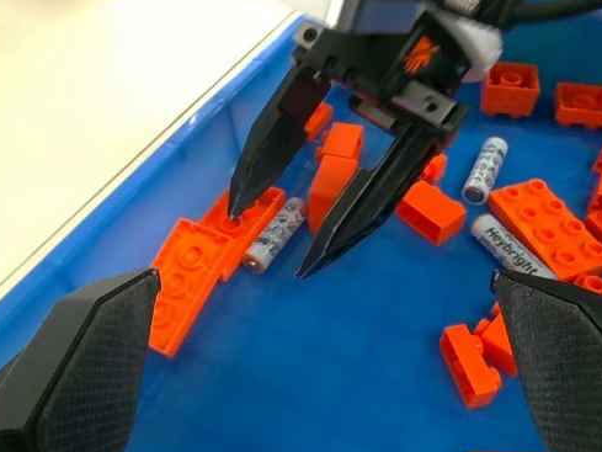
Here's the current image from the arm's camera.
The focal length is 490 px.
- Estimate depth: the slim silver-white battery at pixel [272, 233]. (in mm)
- Roughly 243 millimetres.
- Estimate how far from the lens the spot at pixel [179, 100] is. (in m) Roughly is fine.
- It's roughly 0.36 metres from the lens.
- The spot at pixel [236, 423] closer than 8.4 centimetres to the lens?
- no
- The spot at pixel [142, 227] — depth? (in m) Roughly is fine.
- Roughly 0.21 metres.
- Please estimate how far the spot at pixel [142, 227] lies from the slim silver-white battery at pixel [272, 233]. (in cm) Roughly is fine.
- About 6 centimetres.
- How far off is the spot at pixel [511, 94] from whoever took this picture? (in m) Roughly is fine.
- It's 0.30 metres away.
